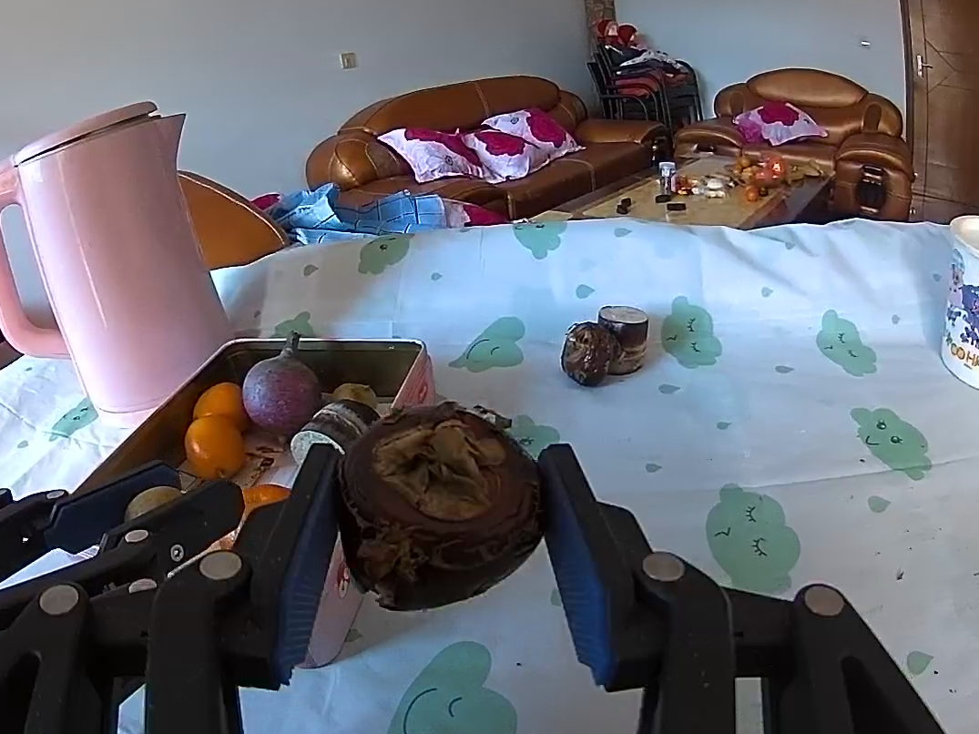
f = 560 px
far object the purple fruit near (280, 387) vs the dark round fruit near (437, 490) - The purple fruit.
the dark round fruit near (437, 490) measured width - 3.9 cm.
